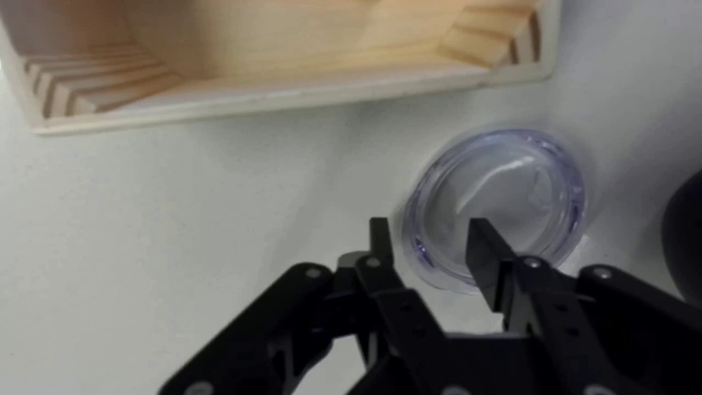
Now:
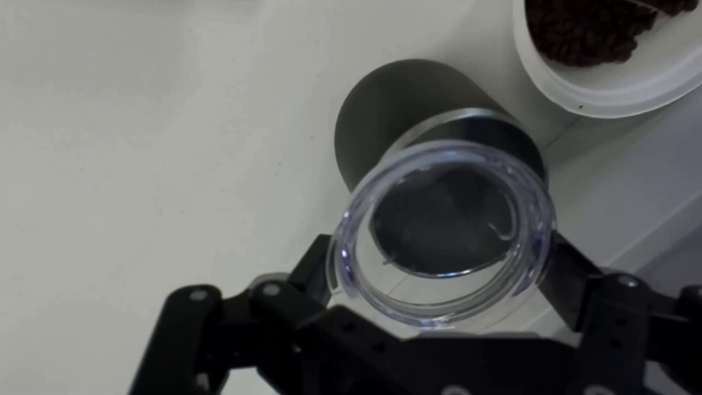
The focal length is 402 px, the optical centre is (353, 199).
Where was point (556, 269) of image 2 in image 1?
on the gripper
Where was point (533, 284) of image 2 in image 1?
on the gripper
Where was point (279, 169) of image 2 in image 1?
hidden
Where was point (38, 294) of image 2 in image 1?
out of view
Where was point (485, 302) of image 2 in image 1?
moved
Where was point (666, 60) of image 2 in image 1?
out of view
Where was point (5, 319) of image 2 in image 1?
out of view
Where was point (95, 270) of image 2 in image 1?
out of view
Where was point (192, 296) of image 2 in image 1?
on the gripper
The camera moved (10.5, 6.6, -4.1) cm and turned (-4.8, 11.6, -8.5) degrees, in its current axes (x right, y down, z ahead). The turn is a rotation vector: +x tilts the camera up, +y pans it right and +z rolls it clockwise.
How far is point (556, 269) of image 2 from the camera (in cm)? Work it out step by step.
In image 1: it moves with the camera, so can't triangulate
Estimated depth ≈ 13.2 cm
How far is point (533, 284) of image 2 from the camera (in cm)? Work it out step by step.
In image 1: it moves with the camera, so can't triangulate
Estimated depth ≈ 14.9 cm
